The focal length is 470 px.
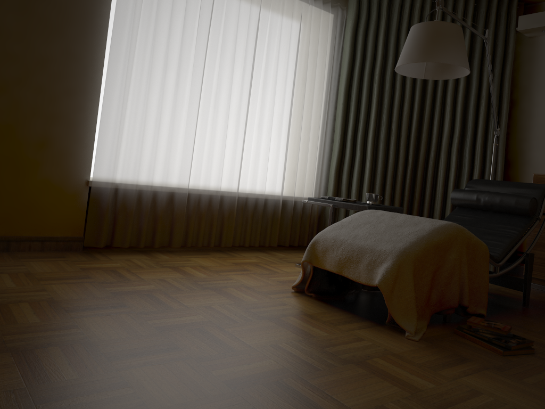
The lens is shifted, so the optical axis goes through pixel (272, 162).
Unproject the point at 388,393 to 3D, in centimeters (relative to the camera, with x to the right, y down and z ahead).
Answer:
(37, 74, 151)

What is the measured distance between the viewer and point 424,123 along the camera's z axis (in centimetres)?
431

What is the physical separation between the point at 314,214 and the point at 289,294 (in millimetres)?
1780

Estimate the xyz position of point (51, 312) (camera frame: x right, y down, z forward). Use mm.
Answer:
(-898, 612, 1909)

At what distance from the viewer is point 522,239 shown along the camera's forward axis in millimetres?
2959

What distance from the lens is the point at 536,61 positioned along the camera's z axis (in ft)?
13.9

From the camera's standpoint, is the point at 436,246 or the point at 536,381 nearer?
the point at 536,381

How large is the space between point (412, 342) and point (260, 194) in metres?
2.11

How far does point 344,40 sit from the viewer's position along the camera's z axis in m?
4.48

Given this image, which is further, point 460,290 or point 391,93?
point 391,93

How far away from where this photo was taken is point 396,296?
2.17 meters

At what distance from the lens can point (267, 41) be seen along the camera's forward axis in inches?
155

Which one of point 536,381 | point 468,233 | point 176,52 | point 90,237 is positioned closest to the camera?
point 536,381

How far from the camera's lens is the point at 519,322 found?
2586 mm

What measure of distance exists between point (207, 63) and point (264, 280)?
172 centimetres

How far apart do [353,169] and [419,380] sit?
9.32 feet

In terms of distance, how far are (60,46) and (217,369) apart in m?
2.37

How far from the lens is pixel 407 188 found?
4289mm

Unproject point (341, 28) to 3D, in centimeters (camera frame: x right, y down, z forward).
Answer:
(65, -126, 444)

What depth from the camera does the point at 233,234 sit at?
3853 mm

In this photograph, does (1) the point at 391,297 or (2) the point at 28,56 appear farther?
(2) the point at 28,56

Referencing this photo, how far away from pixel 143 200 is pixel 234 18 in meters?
1.59

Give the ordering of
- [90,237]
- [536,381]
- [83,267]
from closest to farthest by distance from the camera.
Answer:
1. [536,381]
2. [83,267]
3. [90,237]
